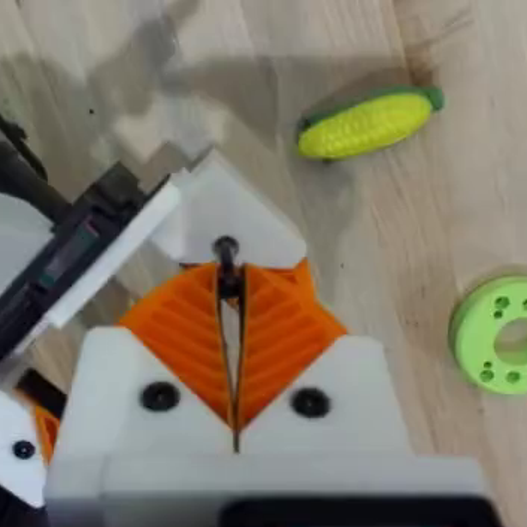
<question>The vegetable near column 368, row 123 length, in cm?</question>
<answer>~9.4 centimetres.</answer>
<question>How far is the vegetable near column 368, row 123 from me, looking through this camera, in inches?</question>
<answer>~13.4 inches.</answer>
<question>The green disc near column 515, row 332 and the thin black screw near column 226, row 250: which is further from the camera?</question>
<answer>The green disc.</answer>
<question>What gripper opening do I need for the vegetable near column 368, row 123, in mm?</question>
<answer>~32 millimetres.</answer>
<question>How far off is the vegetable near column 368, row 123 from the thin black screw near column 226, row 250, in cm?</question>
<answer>~18.2 centimetres.</answer>
